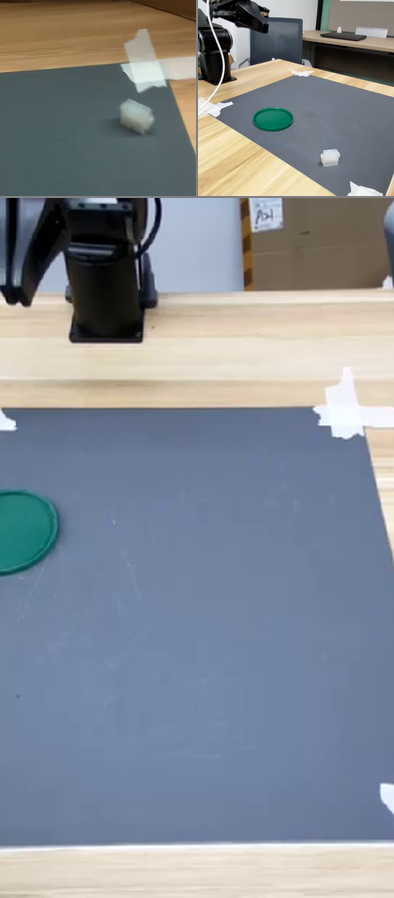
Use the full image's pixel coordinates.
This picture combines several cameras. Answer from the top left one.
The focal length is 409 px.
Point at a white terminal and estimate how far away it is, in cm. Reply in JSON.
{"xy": [136, 116], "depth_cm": 36.5}
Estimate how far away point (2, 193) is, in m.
0.340
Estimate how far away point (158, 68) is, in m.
0.430
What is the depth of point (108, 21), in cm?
48.5
